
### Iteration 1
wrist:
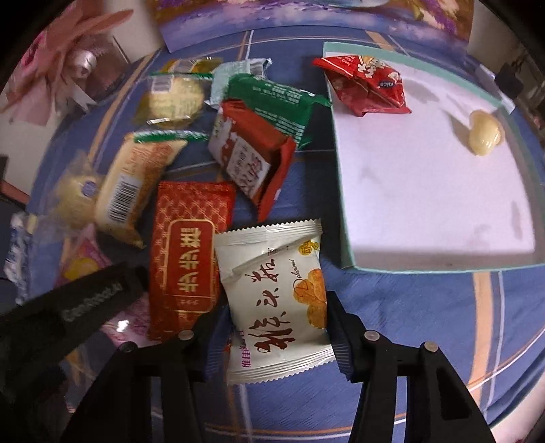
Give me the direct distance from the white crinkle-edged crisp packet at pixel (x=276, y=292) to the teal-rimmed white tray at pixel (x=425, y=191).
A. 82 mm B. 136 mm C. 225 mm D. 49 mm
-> B. 136 mm
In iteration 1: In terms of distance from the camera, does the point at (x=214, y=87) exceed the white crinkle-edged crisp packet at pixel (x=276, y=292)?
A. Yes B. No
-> A. Yes

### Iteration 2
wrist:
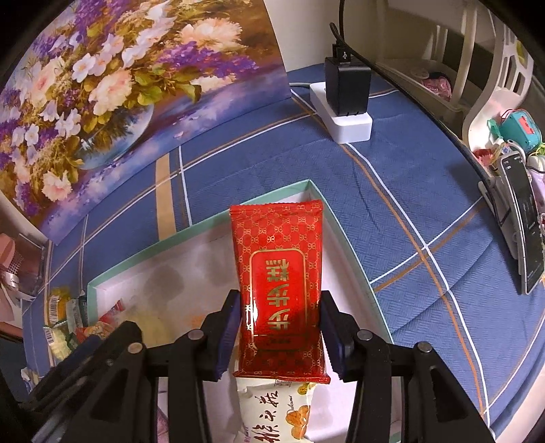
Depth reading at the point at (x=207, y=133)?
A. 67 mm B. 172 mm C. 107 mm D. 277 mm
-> D. 277 mm

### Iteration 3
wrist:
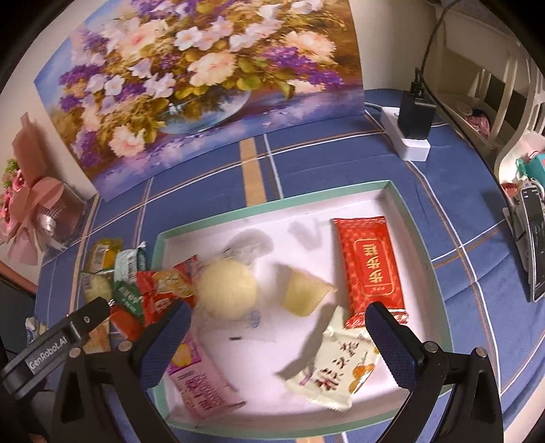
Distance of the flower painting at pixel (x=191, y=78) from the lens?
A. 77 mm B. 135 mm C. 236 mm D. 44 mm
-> C. 236 mm
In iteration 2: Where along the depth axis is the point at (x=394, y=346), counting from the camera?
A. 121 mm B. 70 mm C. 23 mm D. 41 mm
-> B. 70 mm
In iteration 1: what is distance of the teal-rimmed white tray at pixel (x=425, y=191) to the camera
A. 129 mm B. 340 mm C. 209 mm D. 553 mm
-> A. 129 mm
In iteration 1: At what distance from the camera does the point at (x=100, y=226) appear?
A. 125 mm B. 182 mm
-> A. 125 mm
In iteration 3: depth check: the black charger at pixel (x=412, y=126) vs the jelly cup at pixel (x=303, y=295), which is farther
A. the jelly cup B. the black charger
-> B. the black charger
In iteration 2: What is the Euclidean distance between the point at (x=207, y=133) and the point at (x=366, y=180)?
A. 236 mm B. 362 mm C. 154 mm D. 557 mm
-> A. 236 mm
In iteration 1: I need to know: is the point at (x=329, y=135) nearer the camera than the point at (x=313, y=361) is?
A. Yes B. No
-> B. No
